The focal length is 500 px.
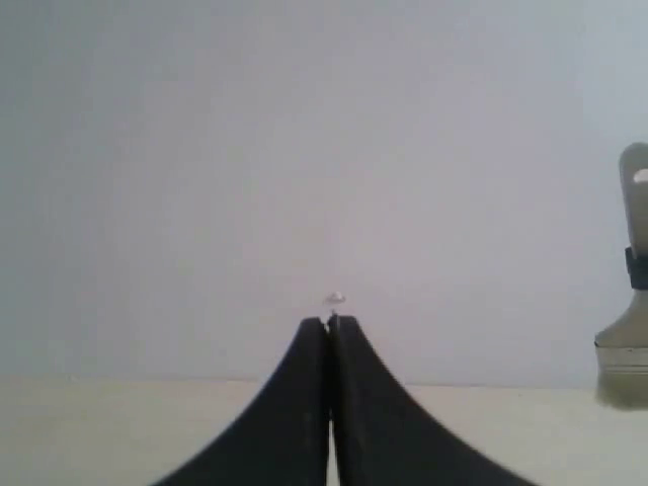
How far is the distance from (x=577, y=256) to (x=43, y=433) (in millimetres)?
718

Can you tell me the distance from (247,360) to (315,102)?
0.35m

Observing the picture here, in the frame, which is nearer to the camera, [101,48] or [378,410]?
[378,410]

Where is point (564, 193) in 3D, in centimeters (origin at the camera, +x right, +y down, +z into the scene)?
(34.3, -3.8, 71.1)

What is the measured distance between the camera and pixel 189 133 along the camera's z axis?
60.4 cm

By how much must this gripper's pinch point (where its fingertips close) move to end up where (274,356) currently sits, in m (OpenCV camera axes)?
(-0.066, 0.154, 0.561)

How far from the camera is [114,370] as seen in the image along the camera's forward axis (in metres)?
0.64

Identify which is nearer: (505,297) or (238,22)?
(238,22)

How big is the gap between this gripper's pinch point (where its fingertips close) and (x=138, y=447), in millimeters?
487

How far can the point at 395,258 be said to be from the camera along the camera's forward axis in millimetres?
685

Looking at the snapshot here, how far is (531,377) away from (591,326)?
0.12 meters

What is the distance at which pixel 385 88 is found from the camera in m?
0.64

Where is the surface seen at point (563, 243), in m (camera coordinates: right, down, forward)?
(0.349, 0.033, 0.727)

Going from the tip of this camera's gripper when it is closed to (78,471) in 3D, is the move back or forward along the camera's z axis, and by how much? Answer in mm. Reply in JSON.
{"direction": "forward", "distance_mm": 355}

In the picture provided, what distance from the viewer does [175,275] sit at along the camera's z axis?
63.4cm

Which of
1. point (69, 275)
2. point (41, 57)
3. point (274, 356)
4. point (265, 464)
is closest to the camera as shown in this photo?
point (265, 464)

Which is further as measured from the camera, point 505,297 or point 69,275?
point 505,297

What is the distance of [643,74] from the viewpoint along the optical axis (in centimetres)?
69.4

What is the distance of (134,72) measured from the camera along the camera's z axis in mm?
579

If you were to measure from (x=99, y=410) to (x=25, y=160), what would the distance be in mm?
299

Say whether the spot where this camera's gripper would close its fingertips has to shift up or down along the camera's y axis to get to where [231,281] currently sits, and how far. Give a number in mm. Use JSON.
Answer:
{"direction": "down", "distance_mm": 48}

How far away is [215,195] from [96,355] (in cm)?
25.3

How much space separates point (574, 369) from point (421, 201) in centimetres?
37.4

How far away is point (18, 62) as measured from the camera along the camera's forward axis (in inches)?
21.77

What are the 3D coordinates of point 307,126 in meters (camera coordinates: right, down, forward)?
(-0.019, -0.119, 0.628)

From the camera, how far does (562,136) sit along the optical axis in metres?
0.69

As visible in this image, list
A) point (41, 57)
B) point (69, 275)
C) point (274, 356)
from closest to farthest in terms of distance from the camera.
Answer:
point (41, 57) → point (69, 275) → point (274, 356)
